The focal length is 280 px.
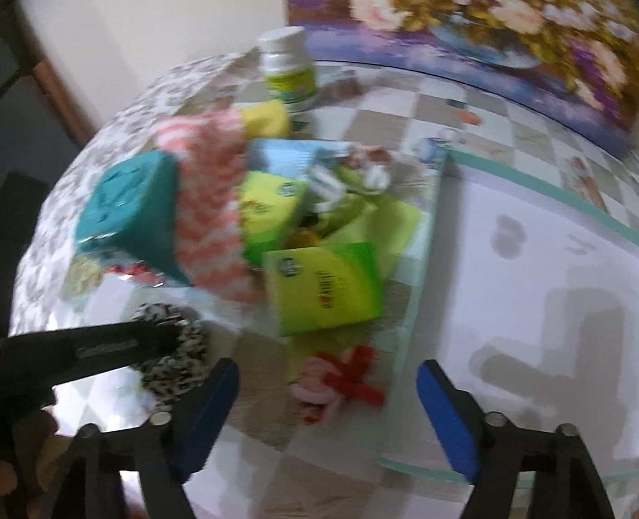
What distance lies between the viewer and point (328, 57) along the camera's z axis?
382mm

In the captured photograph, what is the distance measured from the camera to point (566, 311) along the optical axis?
0.512ft

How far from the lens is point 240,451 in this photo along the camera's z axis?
146mm

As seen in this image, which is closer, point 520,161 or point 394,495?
point 394,495

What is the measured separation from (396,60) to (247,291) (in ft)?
1.342

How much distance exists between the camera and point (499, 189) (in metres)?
0.213

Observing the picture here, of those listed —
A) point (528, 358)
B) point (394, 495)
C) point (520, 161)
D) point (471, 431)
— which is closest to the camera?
point (471, 431)

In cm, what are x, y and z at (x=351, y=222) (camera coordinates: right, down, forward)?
(2.2, -2.6, 19.2)

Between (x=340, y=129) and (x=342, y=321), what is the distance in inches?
8.57

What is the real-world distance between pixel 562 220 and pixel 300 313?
25.6 centimetres

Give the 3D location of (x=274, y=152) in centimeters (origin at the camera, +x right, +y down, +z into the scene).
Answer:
(-3.6, -8.6, 21.0)

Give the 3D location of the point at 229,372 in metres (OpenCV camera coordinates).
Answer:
(-0.034, 0.041, 0.094)

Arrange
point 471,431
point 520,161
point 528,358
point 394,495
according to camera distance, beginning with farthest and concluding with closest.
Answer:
point 520,161, point 528,358, point 394,495, point 471,431

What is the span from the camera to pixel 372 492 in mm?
124

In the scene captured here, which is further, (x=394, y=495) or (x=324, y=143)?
(x=324, y=143)

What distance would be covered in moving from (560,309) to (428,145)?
19.8cm

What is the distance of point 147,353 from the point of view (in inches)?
4.18

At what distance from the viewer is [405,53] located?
1.086ft

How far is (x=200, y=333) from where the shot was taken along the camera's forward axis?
17.5 centimetres

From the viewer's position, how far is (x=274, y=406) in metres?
0.161

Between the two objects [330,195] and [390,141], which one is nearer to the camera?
[330,195]

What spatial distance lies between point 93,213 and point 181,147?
80mm

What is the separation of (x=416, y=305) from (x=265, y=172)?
14.8cm
